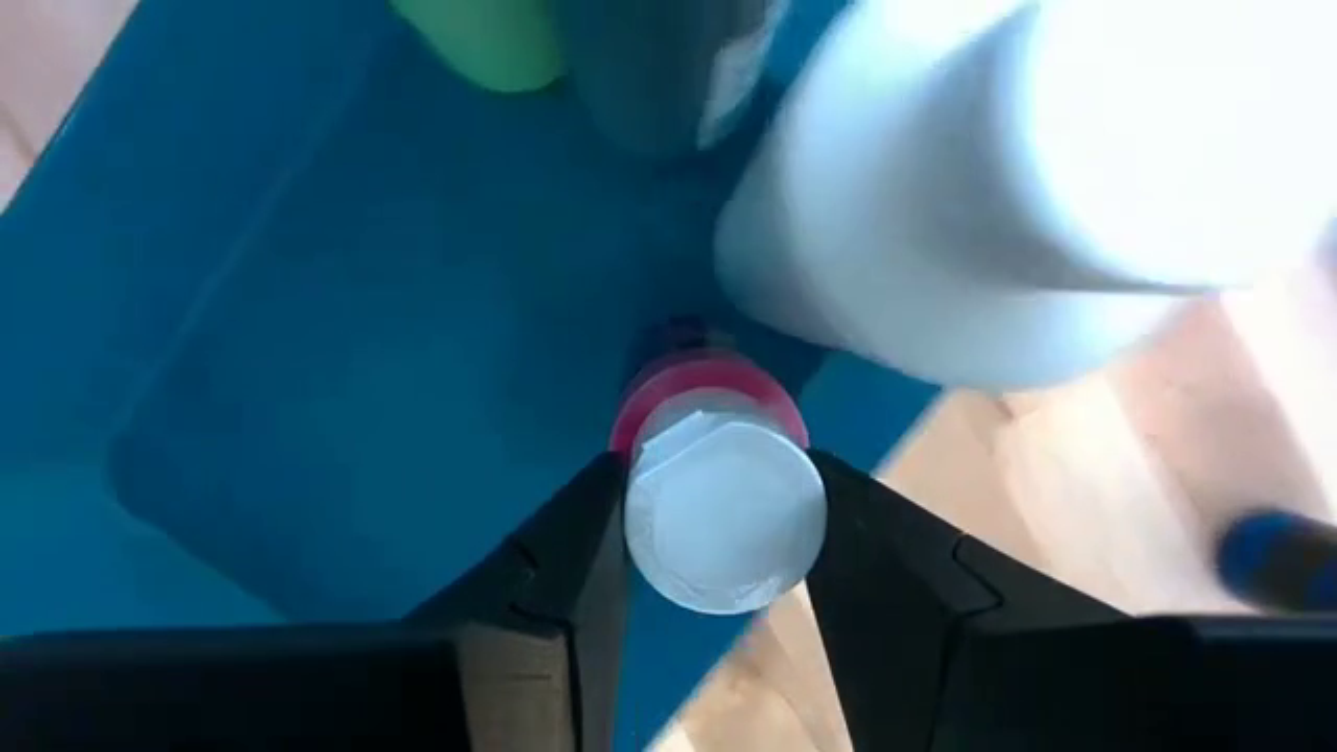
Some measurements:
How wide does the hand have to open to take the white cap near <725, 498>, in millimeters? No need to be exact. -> about 26mm
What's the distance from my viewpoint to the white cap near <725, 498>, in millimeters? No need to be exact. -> about 88mm
